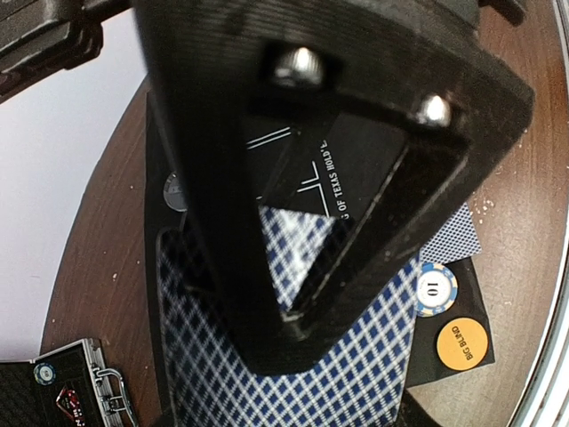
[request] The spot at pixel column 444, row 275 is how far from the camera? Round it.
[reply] about 8 in
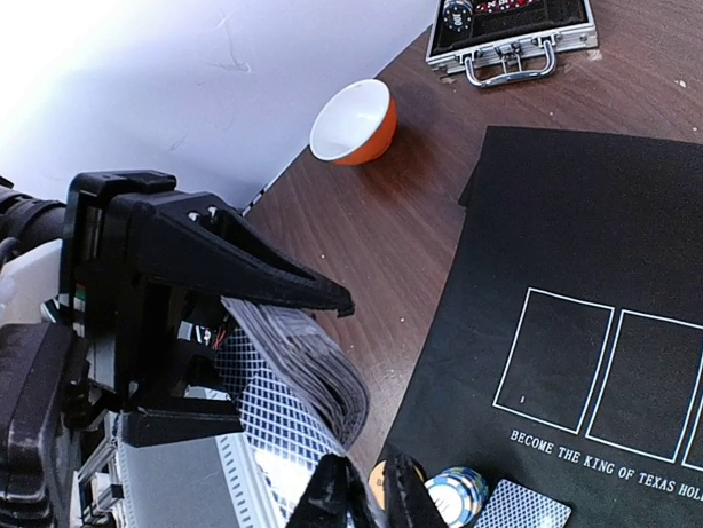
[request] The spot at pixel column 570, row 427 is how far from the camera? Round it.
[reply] about 9 in
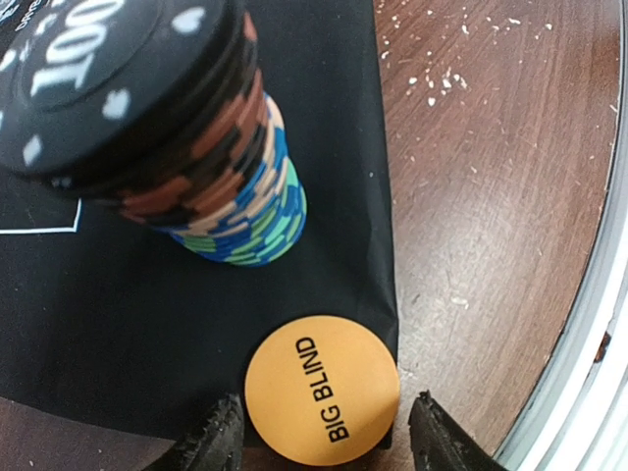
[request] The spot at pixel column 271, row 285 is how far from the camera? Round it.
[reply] about 4 in
